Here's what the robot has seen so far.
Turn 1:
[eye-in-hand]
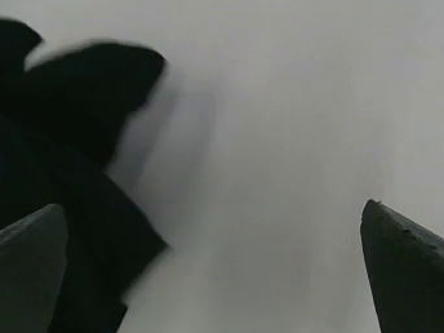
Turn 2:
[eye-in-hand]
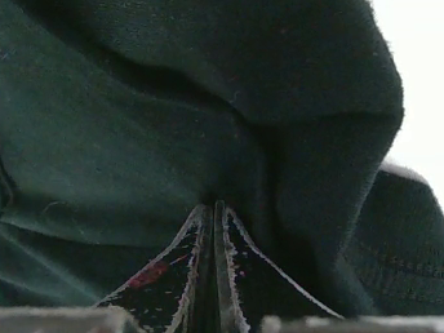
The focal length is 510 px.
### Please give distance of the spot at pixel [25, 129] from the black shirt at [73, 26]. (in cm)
4.6

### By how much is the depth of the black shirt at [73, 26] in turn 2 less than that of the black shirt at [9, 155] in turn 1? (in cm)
19.0

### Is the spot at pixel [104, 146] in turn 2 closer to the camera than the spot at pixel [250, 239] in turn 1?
Yes

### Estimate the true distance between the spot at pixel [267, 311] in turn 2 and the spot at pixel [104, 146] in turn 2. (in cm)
7.9

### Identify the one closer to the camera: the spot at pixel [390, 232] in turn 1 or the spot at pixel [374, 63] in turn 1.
spot at pixel [390, 232] in turn 1

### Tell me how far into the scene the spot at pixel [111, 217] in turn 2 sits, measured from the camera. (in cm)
16.2

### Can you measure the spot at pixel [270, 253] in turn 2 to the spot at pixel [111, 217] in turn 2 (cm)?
6.0

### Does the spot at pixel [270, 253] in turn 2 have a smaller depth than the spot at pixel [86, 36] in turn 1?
Yes

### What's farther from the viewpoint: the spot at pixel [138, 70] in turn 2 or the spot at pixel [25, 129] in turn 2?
spot at pixel [25, 129] in turn 2

